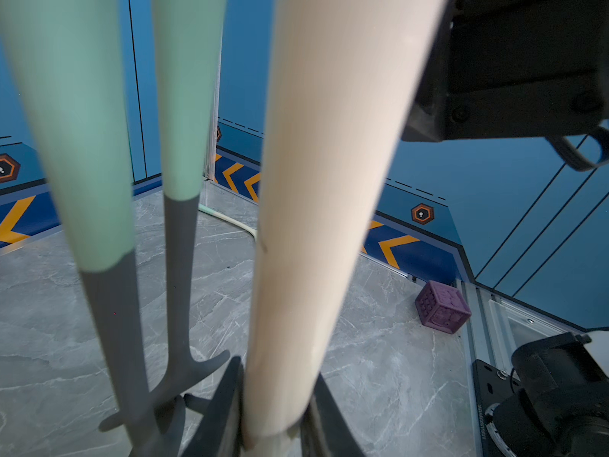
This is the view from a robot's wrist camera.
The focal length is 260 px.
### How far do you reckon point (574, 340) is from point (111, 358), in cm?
41.7 cm

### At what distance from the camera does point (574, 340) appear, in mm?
306 mm

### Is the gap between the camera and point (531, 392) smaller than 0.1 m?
No

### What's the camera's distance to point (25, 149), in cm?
37.1 cm

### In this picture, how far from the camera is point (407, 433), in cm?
33.7 cm

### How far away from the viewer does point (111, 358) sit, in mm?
59 mm

